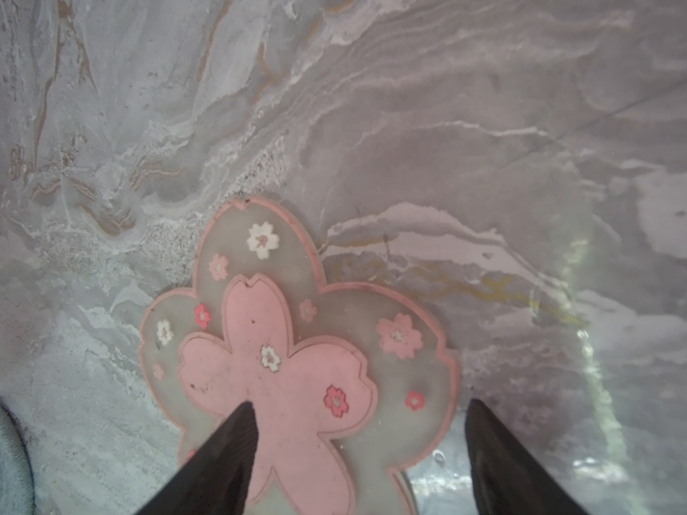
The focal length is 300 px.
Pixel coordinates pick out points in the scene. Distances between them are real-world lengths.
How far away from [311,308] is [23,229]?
0.214 metres

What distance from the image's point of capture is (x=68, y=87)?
0.551 ft

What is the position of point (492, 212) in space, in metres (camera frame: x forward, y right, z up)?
(0.088, 0.045, 0.013)

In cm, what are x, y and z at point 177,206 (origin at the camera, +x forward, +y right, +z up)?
(14.3, -7.7, 2.2)

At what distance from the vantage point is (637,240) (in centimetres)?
7.4

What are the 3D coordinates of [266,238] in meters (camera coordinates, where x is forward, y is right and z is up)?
(0.122, -0.031, 0.007)

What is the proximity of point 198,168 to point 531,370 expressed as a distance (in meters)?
0.147

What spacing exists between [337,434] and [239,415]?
0.047m

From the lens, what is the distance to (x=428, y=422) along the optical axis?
10.3cm

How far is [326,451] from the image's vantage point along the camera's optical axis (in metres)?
0.122

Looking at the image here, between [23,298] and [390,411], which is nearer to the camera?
[390,411]

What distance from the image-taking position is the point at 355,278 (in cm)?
10.9

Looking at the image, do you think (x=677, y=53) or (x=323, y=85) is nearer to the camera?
(x=677, y=53)

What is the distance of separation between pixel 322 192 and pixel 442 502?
11.1 centimetres

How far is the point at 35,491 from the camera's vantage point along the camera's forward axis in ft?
0.763

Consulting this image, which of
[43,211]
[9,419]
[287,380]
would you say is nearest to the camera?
[287,380]

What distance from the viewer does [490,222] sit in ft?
0.289

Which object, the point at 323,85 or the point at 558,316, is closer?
the point at 558,316

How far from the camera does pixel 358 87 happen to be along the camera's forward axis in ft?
0.330

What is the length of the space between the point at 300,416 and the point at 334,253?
0.066 meters

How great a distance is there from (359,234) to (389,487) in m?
0.089

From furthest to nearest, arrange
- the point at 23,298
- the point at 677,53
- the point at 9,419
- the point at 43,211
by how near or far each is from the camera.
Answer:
the point at 9,419 → the point at 23,298 → the point at 43,211 → the point at 677,53

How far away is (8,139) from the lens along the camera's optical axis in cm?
19.9
